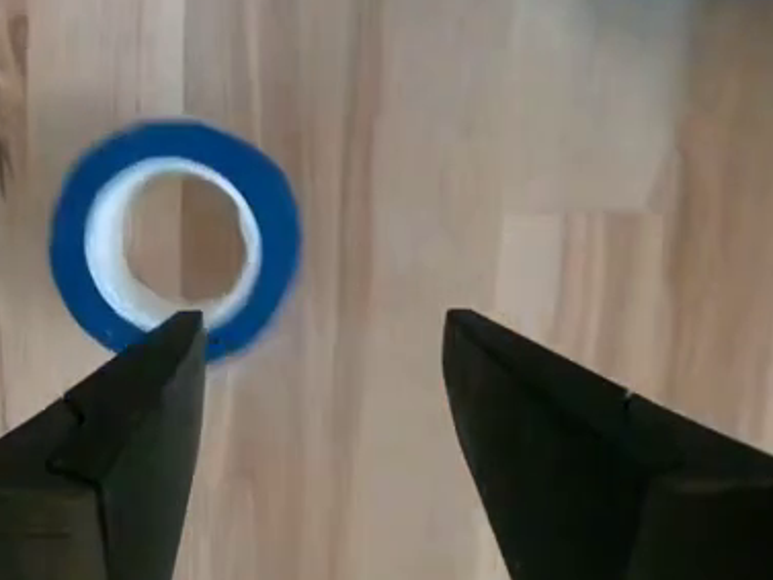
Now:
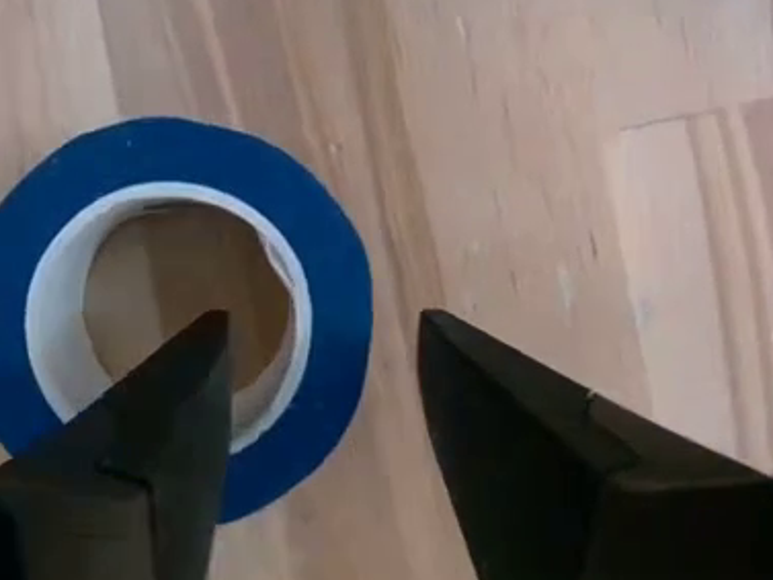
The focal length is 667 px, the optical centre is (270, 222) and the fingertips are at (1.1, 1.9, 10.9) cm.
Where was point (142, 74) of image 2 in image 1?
[204, 89]
